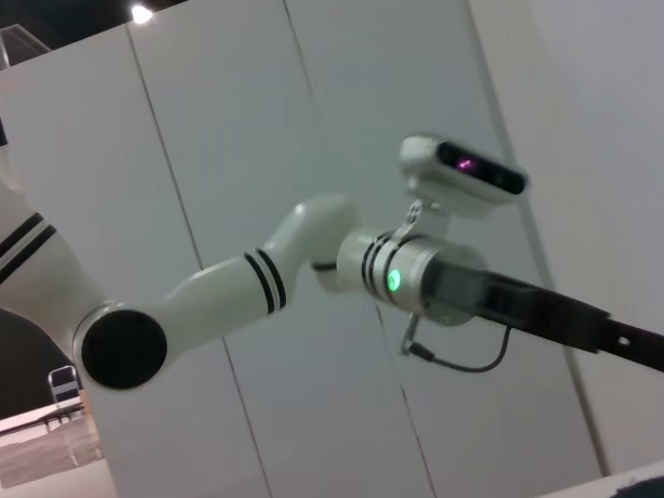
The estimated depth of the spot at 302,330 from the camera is 1605 mm.
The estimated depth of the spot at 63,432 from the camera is 4183 mm.
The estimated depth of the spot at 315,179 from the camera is 1589 mm.
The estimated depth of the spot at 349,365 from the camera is 1594 mm.
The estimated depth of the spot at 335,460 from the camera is 1597 mm.
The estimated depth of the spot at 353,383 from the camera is 1592 mm.
